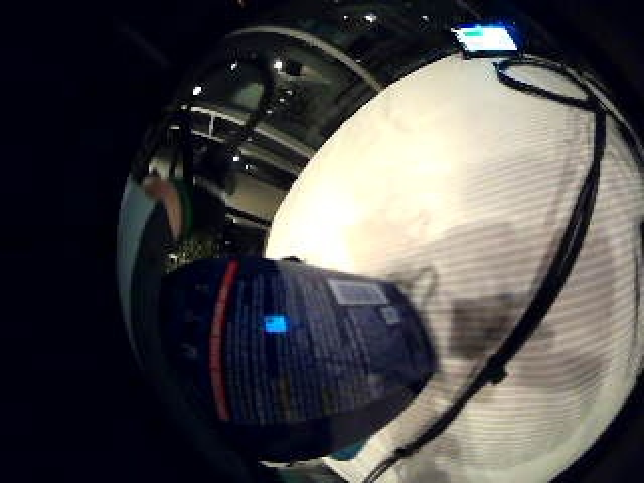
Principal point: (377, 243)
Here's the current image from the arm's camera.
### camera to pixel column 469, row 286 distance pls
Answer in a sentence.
That's 95 mm.

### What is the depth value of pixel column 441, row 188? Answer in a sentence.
I'd say 130 mm.

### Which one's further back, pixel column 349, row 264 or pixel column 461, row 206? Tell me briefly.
Pixel column 349, row 264, by depth.

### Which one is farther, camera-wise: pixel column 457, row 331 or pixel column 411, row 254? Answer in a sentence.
My answer is pixel column 411, row 254.

